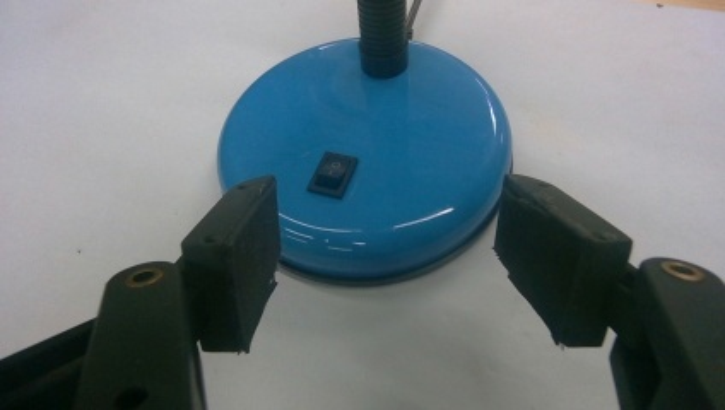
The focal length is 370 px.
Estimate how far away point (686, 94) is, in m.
0.197
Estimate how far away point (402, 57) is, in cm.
18.1
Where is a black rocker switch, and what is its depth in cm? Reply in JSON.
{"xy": [334, 173], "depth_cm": 15.4}
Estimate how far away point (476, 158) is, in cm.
15.6
